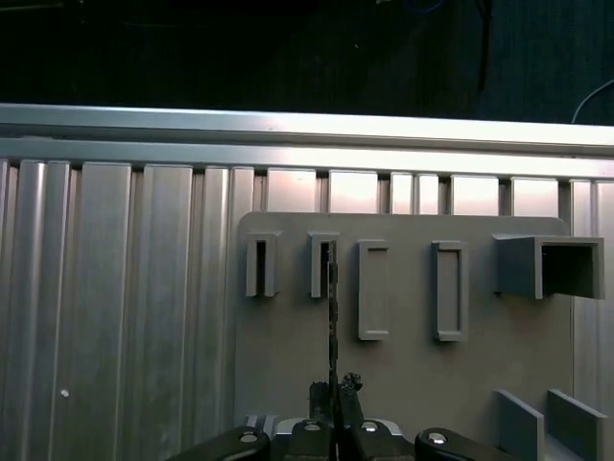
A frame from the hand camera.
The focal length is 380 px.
Which one's further back, the surface at (x=580, y=292) or the surface at (x=548, y=191)?
surface at (x=548, y=191)

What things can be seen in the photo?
A grey board with several grey slots and holders on it, a ridged metal surface, a black robot gripper, and a dark background with a cable.

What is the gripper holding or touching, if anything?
The gripper doesn't appear to be holding any object.

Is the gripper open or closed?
It looks closed.

